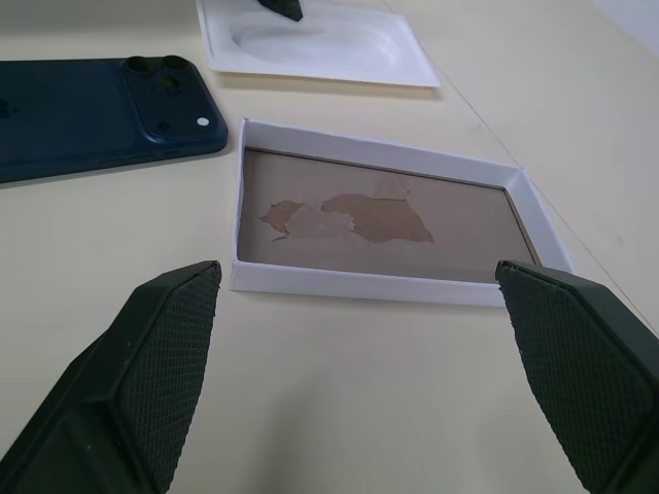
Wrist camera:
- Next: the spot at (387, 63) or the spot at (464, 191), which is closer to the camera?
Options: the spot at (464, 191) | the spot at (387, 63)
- the spot at (464, 191)
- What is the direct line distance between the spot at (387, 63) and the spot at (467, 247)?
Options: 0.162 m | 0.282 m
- 0.162 m
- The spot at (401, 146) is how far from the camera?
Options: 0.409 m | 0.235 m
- 0.235 m
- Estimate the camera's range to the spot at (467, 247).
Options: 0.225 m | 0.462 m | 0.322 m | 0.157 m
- 0.225 m
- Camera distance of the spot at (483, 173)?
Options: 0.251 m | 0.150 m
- 0.251 m
